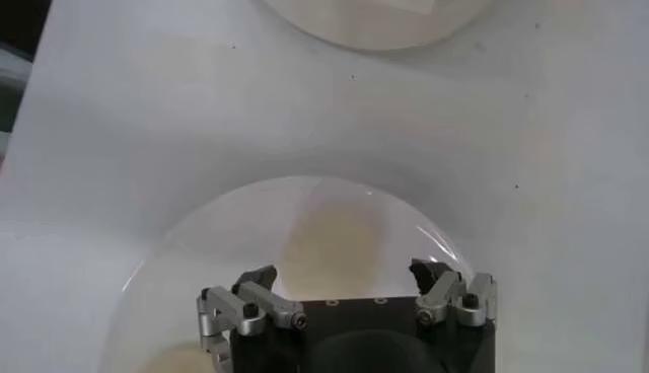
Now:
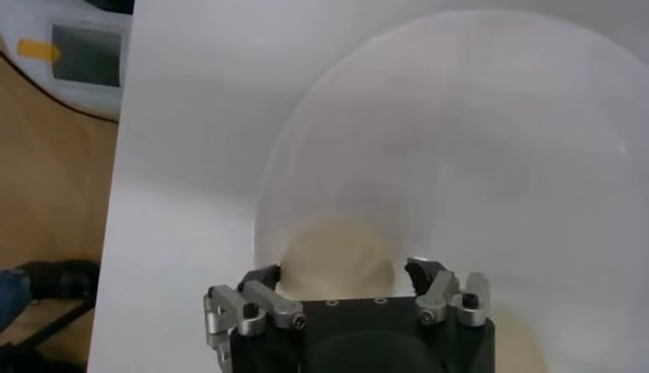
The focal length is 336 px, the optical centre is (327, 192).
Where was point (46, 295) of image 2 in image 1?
out of view
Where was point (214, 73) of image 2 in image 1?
[83, 198]
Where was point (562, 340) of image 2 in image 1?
out of view
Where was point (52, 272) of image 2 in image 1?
out of view
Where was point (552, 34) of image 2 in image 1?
[377, 191]
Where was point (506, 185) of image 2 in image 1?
hidden
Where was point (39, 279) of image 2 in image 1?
out of view
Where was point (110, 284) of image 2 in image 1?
out of view
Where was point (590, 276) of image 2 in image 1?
out of view
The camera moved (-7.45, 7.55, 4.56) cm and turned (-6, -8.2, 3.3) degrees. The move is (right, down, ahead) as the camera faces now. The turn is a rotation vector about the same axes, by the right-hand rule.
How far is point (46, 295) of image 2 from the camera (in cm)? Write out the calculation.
Match in image 1: out of view, so can't triangulate
Estimated depth: about 92.3 cm
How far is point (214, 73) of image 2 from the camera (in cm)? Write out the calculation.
Match in image 1: (83, 198)
Lens distortion: small
With the camera's turn undone = (83, 198) rotated by (6, 8.2, -3.3) degrees = (149, 175)
Disparity in y = 175 - 73 = 102 px
Pixels from centre = 175 - 192 = -17 px
Depth = (focal length * move down - pixels from centre * move ahead) / disparity = (336 * 7.55 - (-17) * 4.56) / 102 = (2536.8 - (-77.52)) / 102 = 2614.32 / 102 = 25.6 cm
